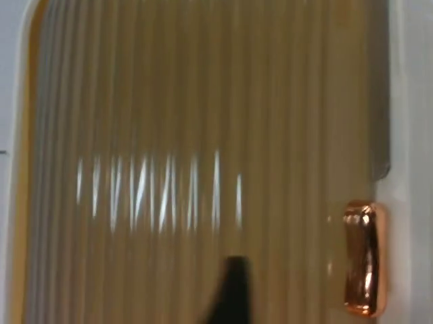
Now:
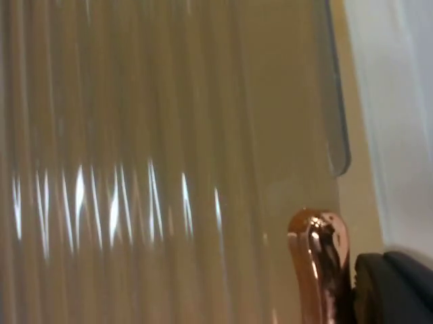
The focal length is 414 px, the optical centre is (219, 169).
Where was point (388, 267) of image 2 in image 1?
on the gripper
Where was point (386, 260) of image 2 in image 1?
on the gripper
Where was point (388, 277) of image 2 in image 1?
on the gripper
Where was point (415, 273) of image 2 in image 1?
on the gripper
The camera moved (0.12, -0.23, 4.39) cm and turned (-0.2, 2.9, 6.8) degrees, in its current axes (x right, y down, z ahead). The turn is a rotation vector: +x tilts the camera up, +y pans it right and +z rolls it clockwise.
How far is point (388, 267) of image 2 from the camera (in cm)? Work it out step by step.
In image 1: it moves with the camera, so can't triangulate
Estimated depth ≈ 10.6 cm
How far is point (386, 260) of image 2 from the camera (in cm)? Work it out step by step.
In image 1: it moves with the camera, so can't triangulate
Estimated depth ≈ 11.2 cm
